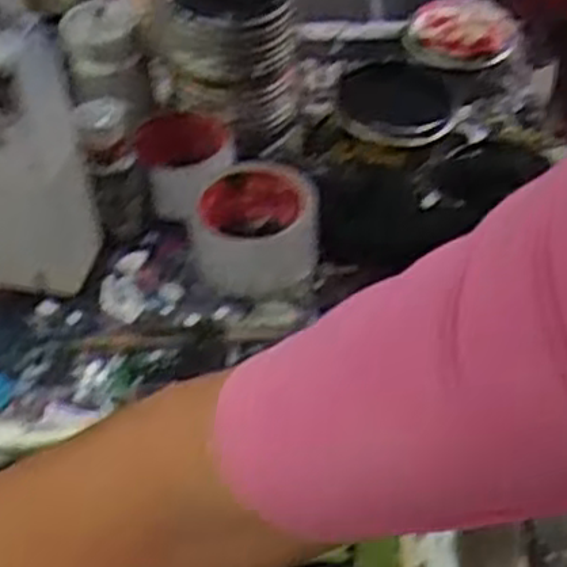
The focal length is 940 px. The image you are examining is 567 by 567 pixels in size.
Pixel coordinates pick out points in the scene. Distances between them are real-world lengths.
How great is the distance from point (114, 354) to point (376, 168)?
26.1 centimetres

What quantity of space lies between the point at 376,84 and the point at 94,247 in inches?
11.86

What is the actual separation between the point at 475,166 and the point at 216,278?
247 millimetres

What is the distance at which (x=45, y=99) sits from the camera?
61.6 centimetres

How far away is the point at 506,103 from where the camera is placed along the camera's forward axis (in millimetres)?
879

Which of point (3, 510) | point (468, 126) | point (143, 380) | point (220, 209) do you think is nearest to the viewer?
point (3, 510)

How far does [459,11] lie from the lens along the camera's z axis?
0.936 meters

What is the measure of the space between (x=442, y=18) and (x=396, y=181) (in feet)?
0.804

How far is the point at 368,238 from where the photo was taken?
0.757m

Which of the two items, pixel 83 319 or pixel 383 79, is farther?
pixel 383 79

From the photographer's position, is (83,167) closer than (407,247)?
Yes

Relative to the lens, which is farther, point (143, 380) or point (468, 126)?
point (468, 126)

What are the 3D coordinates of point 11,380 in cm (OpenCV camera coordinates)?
(-19.0, 6.8, 66.3)

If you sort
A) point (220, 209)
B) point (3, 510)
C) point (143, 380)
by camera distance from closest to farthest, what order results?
1. point (3, 510)
2. point (143, 380)
3. point (220, 209)

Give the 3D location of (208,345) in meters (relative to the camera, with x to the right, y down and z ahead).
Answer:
(-0.054, 0.045, 0.678)

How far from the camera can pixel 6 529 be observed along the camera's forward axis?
380mm

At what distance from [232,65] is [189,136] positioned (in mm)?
69

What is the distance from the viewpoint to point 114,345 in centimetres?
67.4

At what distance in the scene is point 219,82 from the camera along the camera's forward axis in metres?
0.758

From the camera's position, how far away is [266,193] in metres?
0.726

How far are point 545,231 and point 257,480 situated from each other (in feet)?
0.462

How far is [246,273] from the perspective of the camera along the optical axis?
686mm

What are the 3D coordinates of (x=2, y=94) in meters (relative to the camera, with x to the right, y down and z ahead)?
(-0.169, -0.113, 0.580)
